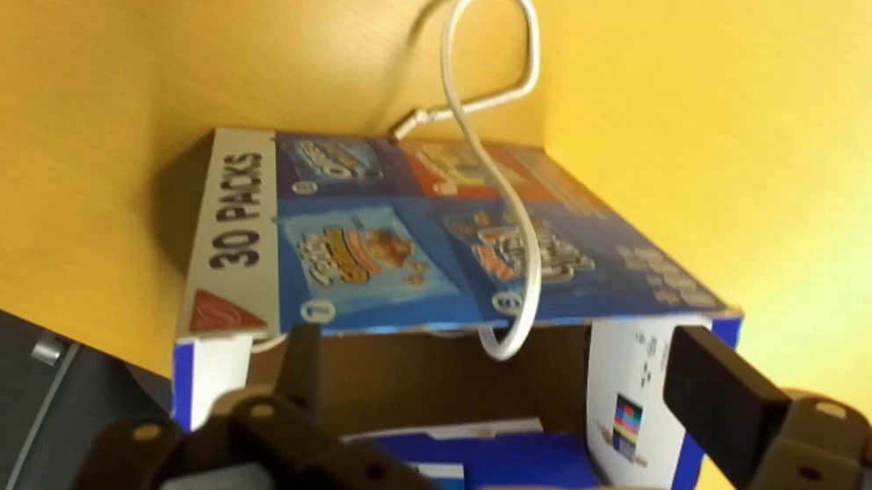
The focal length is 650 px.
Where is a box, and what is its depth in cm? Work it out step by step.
Position in the image: (358, 240)
Endpoints: (189, 264), (735, 339)
Size in pixels = √((735 − 189)² + (339 − 264)²) = 551 px
Real size ≈ 24.3 cm
Distance from the camera = focal length × real size / size in pixels = 650 × 24.3 / 551 = 28.7 cm
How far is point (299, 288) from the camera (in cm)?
27.3
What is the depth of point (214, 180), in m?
0.370
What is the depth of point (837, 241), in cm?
55.1
